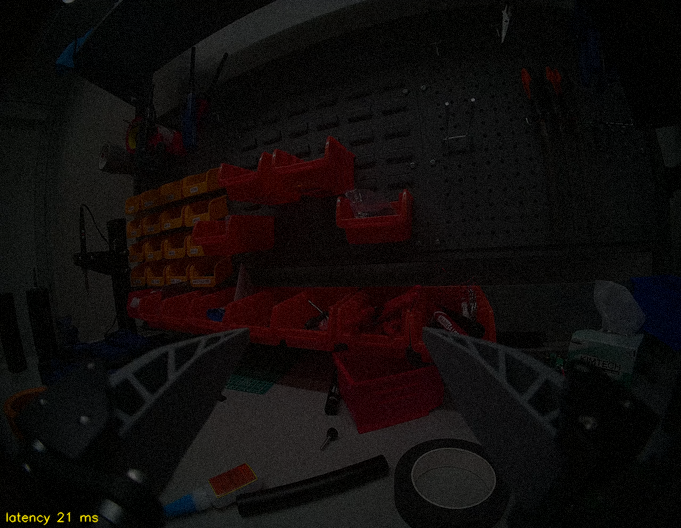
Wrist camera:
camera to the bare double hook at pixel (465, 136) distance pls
445 millimetres
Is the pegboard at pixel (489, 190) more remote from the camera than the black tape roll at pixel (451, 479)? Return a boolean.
True
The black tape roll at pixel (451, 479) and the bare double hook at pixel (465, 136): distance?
517 millimetres
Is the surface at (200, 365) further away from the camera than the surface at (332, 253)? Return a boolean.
False
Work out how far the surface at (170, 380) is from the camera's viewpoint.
66 millimetres
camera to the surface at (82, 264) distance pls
582 millimetres
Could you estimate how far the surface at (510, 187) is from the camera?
427 millimetres
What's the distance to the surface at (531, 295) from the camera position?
402 millimetres
